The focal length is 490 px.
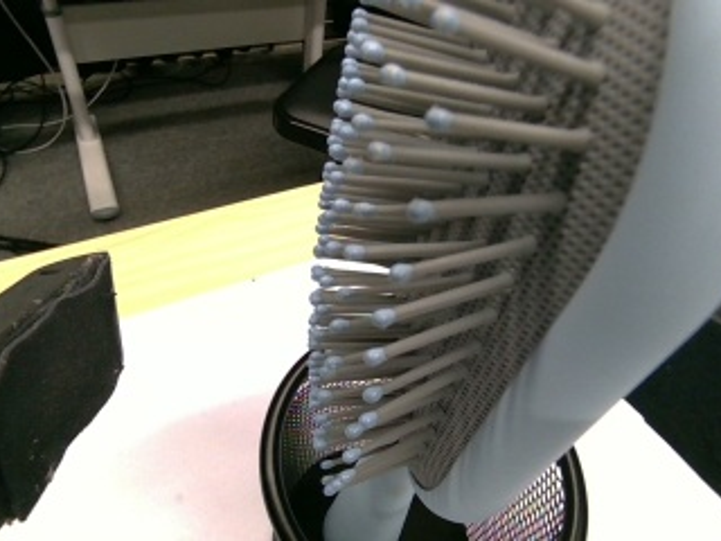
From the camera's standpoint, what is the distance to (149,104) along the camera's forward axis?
64.45 inches

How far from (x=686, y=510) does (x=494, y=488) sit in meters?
0.238

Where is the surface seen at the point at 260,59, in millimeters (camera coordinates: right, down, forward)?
(-414, -867, 1982)

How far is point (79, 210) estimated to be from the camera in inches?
48.41

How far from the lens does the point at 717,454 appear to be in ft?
0.243

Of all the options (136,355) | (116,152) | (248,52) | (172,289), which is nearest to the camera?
(136,355)

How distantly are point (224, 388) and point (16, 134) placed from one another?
1605 mm

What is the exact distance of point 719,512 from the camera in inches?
9.58

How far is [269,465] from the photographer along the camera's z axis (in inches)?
5.07

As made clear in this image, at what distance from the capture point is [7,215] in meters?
1.183

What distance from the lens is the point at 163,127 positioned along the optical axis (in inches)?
61.12

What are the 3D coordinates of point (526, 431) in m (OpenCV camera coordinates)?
(0.019, 0.019, 0.058)

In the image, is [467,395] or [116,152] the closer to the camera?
[467,395]

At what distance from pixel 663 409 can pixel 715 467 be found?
1.1cm

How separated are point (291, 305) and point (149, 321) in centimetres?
8.2

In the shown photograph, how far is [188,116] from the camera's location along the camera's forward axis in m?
1.615

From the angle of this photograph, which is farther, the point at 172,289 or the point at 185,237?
the point at 185,237
